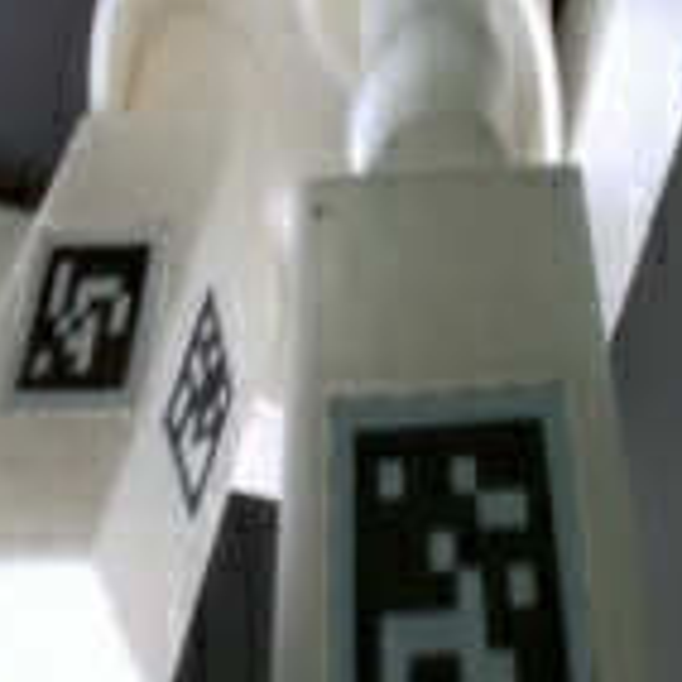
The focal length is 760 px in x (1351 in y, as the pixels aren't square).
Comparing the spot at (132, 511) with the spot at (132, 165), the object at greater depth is the spot at (132, 165).
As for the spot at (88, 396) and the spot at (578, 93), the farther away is the spot at (578, 93).
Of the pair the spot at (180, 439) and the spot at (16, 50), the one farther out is the spot at (16, 50).
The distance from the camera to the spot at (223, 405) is 0.162 m.
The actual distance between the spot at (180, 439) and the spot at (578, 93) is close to 0.092 m.
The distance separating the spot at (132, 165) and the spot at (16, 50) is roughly 0.066 m.
